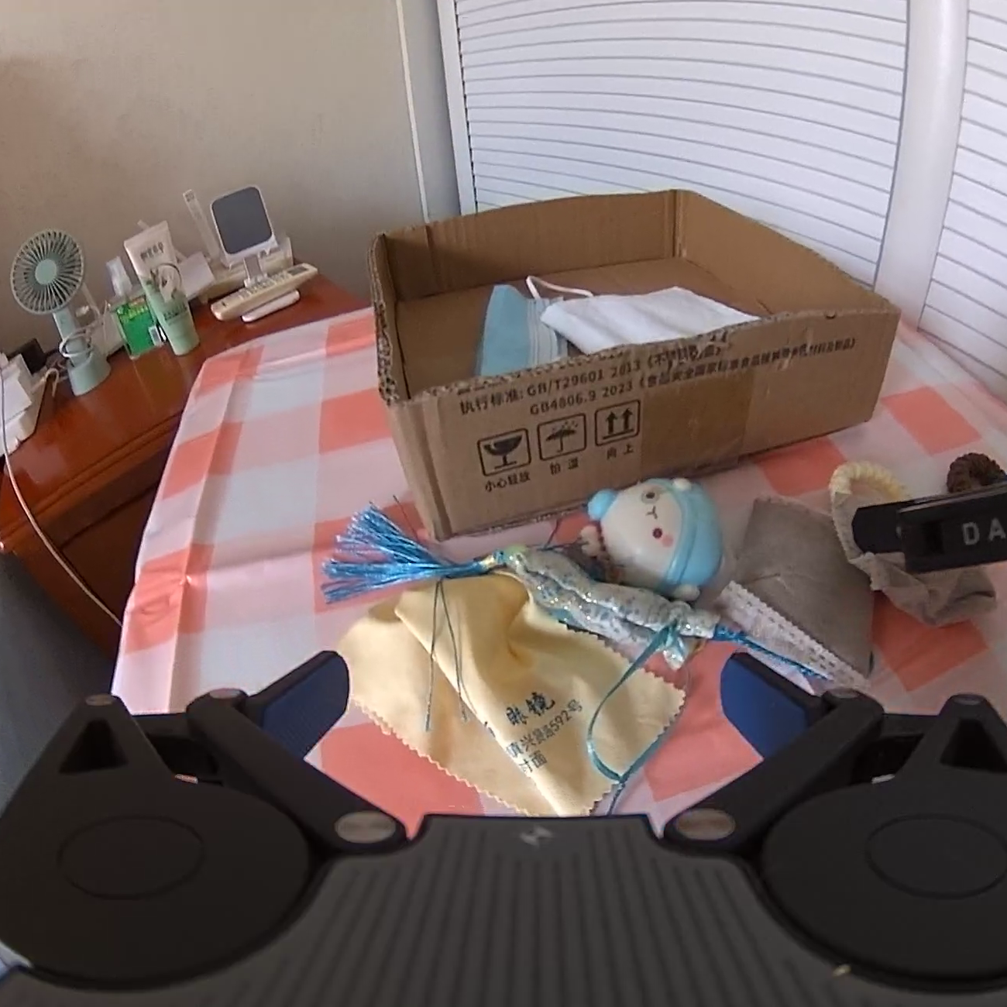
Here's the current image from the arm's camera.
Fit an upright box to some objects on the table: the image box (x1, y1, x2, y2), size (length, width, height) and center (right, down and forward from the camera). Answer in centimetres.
gray fabric pouch: [716, 498, 874, 687]; [7.9, 6.4, 2.0]; [12.3, 3.1, 20.9] cm

